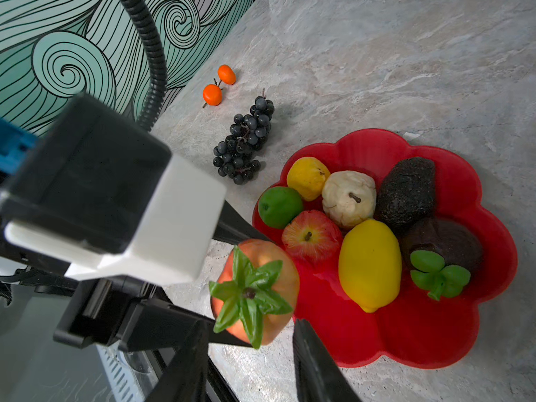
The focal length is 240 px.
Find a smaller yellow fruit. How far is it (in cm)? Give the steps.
Position in the image: (307, 178)
Edge pixels: (297, 190), (321, 162)
Apparent span = sqrt((321 - 297)^2 + (190 - 162)^2) = 37 px
Real span ≈ 4.6 cm
Depth = focal length * real span / apparent span = 240 * 4.6 / 37 = 29.8 cm
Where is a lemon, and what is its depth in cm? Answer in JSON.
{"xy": [370, 262], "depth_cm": 23.7}
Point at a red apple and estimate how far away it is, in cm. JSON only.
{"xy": [310, 236], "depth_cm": 26.7}
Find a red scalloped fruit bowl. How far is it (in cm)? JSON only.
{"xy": [414, 335], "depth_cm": 22.3}
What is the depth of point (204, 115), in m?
0.56
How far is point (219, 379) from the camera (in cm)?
30.6
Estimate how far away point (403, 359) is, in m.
0.20
